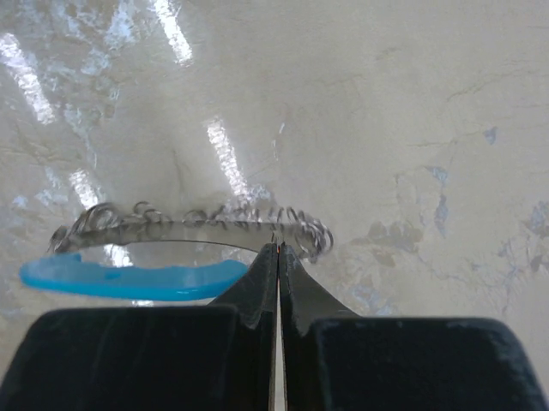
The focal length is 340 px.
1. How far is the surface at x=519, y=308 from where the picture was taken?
The camera sees the surface at x=519, y=308 at a depth of 0.370 metres.
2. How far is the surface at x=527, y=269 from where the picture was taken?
The camera sees the surface at x=527, y=269 at a depth of 0.366 metres.
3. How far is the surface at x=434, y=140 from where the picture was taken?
The camera sees the surface at x=434, y=140 at a depth of 0.317 metres.
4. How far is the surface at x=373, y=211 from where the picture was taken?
The camera sees the surface at x=373, y=211 at a depth of 0.310 metres.
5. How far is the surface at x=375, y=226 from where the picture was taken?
The camera sees the surface at x=375, y=226 at a depth of 0.312 metres.
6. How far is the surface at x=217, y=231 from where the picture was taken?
The camera sees the surface at x=217, y=231 at a depth of 0.276 metres.
